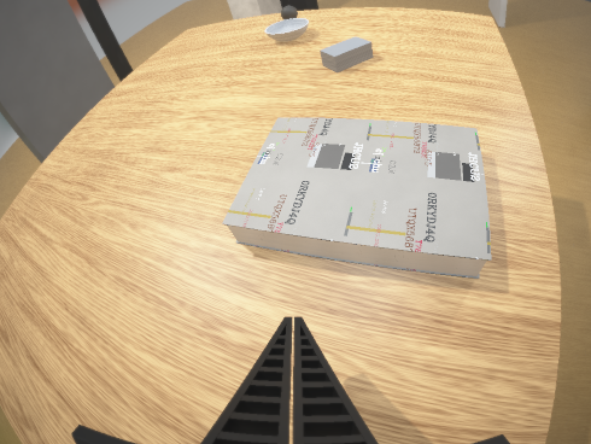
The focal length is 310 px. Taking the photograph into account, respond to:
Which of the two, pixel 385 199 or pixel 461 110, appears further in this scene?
pixel 461 110

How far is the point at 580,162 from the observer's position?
0.87 meters

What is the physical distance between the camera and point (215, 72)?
515 mm

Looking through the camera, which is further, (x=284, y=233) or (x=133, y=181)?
(x=133, y=181)

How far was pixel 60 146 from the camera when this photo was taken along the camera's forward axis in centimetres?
53.5

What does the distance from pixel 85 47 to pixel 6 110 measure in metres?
0.46

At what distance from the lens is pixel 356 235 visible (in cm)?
21.7

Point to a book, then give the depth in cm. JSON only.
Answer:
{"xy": [368, 194], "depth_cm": 23.6}

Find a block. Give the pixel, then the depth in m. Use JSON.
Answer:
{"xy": [346, 54], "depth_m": 0.400}

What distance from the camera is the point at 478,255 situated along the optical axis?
185mm

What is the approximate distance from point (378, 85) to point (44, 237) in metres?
0.54

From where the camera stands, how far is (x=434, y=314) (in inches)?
7.87

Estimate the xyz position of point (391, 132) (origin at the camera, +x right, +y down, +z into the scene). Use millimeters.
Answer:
(91, -84, 271)

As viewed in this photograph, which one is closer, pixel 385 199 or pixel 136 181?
pixel 385 199

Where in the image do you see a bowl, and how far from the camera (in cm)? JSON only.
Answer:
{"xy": [287, 27], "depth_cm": 55.4}

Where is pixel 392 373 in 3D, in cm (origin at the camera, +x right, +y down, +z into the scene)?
(6.5, 10.3, 18.4)

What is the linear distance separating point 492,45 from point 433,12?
198 mm

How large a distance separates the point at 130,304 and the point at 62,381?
124mm

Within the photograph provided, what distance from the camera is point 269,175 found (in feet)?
0.89

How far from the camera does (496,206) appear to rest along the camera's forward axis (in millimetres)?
234
